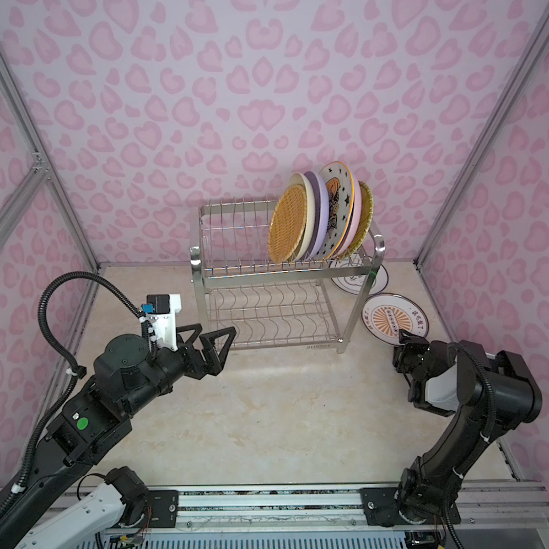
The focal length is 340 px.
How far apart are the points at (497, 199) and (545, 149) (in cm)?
16.7
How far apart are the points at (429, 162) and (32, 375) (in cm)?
126.0
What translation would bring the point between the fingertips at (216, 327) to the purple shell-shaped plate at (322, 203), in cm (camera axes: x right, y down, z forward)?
20.5, -24.1, 4.8
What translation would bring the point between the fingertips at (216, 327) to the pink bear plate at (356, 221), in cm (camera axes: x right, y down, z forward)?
27.4, -20.6, 5.2
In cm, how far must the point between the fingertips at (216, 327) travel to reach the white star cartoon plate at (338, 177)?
42.1
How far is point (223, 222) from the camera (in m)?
1.128
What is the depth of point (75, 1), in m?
0.712
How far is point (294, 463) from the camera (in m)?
0.809
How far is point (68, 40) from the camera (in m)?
0.757
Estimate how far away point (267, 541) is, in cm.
71.3
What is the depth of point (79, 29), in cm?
74.5
